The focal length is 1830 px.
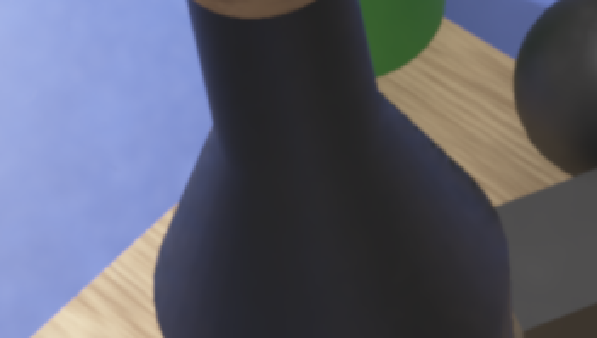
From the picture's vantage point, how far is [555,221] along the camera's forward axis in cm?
55.6

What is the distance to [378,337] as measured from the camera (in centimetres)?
35.5

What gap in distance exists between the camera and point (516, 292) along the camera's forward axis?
543mm

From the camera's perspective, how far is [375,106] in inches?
13.23

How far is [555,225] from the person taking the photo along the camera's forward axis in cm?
55.5

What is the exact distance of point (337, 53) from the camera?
0.315 metres

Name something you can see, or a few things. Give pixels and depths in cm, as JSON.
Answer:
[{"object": "bottle", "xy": [335, 296], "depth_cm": 34.9}, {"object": "cube", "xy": [577, 286], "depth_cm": 54.1}]

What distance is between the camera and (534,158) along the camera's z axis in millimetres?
627
